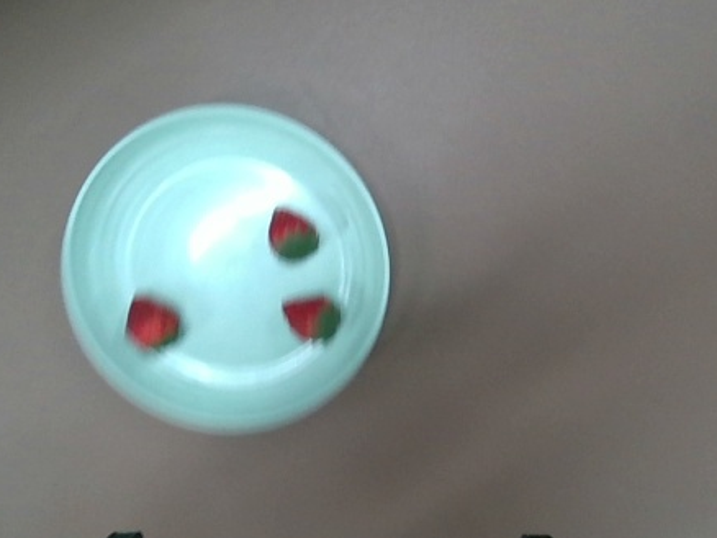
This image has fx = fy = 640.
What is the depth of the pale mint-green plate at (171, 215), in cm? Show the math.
Real size ≈ 19.9 cm
Edge pixels: (63, 269), (388, 269)
Size in the image = 388 - 63 = 325 px
Depth = focal length · real size / size in the image = 640 · 19.9 / 325 = 39.2 cm
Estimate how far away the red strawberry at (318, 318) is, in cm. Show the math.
Real size ≈ 3.2 cm
Edge pixels: (290, 323), (340, 315)
Size in the image = √((340 - 290)² + (323 - 315)²) = 51 px
Depth = focal length · real size / size in the image = 640 · 3.2 / 51 = 40.2 cm
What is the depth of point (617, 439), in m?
0.44
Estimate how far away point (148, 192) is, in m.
0.39
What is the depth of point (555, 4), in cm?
39.2
